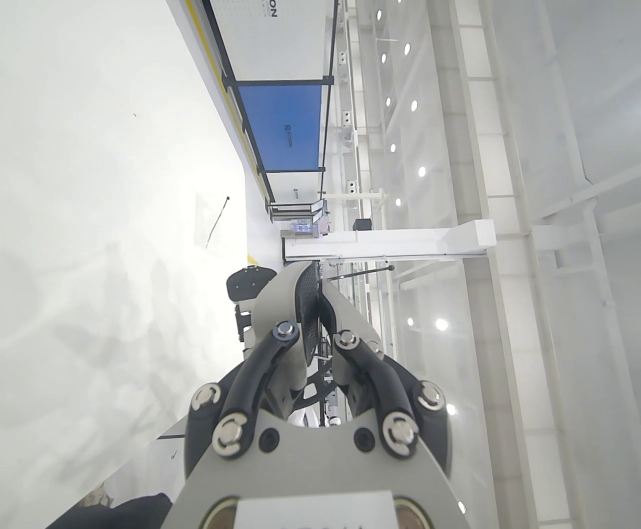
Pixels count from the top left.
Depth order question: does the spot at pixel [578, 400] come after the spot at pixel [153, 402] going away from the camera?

Yes.

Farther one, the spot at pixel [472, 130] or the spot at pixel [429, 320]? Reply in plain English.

Of the spot at pixel [472, 130] and the spot at pixel [429, 320], the more distant from the viewpoint is the spot at pixel [429, 320].

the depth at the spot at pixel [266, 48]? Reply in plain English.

The distance from the camera to the spot at pixel [266, 48] is 1.46 m.

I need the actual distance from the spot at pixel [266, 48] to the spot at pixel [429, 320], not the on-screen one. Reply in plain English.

Going straight from the spot at pixel [266, 48] to the spot at pixel [429, 320] covers 3.94 m.

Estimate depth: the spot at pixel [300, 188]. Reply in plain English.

From where the picture was taken, the spot at pixel [300, 188] is about 2.80 m away.

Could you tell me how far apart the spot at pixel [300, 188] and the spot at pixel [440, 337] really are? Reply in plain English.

Taking depth into account, the spot at pixel [300, 188] and the spot at pixel [440, 337] are 3.11 m apart.

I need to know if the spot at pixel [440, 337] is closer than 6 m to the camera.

Yes.

